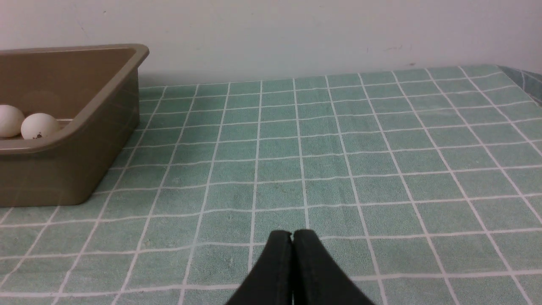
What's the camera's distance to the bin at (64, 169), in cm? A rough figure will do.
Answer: 34 cm
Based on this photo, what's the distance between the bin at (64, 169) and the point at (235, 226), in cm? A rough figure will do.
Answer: 16 cm
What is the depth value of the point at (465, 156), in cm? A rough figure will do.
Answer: 40 cm
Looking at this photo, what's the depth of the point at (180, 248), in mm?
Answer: 322 mm
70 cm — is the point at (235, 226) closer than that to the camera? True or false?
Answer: true
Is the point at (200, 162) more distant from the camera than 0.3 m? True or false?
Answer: true
